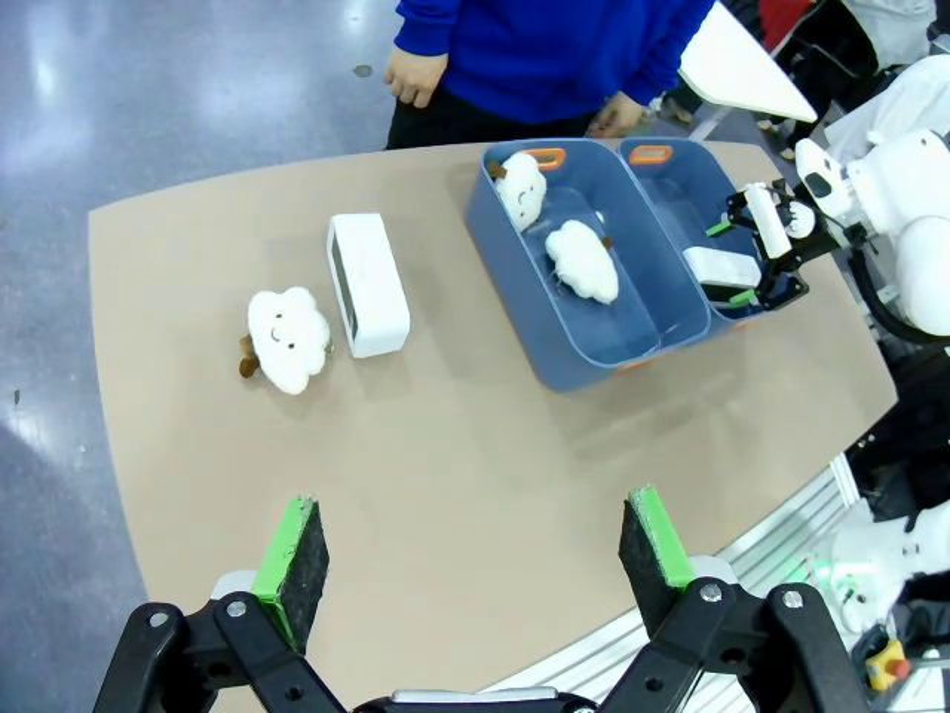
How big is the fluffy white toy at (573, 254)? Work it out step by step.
True size ≈ 9.4 cm
Endpoints: (548, 239), (618, 281)
Size in pixels = √((618 - 548)² + (281 - 239)²) = 82 px
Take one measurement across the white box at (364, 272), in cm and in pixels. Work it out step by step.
True size ≈ 13.6 cm
Endpoints: (351, 215), (384, 352)
Size in pixels = √((384 - 351)² + (352 - 215)²) = 141 px
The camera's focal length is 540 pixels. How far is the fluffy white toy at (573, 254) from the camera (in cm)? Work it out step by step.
Depth = focal length × true size / size in pixels = 540 × 9.4 / 82 = 61.9 cm
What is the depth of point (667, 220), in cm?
73.9
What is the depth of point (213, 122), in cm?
160.2
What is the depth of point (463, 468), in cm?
51.1
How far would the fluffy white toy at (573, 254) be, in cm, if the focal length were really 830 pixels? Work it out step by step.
Depth = focal length × true size / size in pixels = 830 × 9.4 / 82 = 95.1 cm
